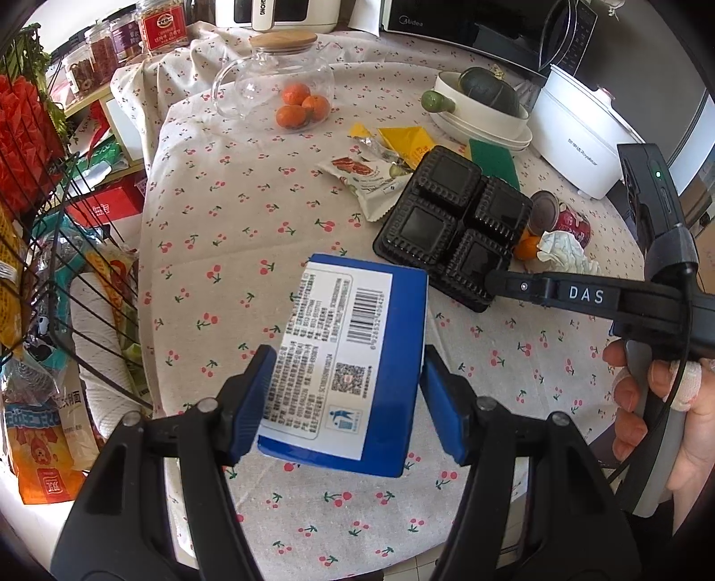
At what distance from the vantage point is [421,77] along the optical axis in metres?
0.388

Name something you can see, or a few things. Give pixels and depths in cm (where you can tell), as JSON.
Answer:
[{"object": "wire rack", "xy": [67, 250]}, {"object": "squash", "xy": [489, 89], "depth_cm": 26.8}, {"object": "white electric pot", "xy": [581, 134]}, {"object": "snack wrapper", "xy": [367, 174], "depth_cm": 27.0}, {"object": "blue box", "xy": [340, 331], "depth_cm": 10.8}, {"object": "cherry-print tablecloth", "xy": [224, 250], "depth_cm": 22.1}]

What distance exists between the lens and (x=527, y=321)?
0.215m

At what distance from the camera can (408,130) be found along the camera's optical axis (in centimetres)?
30.1

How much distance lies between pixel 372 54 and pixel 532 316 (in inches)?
17.96

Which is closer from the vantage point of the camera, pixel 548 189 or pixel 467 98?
pixel 467 98

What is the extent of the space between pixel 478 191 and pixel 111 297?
1.155 feet

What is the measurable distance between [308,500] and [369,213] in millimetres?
234

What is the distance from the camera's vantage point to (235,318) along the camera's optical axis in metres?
0.195

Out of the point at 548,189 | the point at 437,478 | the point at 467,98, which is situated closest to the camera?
the point at 437,478

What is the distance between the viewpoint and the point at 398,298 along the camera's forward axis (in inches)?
4.52

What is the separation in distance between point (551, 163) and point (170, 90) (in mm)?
673

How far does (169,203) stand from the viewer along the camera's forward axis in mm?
240

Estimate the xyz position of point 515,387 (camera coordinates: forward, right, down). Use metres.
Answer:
(0.187, 0.143, 0.089)

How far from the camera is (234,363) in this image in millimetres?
179

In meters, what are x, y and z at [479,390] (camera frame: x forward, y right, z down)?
(0.184, 0.104, 0.085)

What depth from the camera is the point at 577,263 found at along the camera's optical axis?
19.0 centimetres

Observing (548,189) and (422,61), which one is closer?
(548,189)
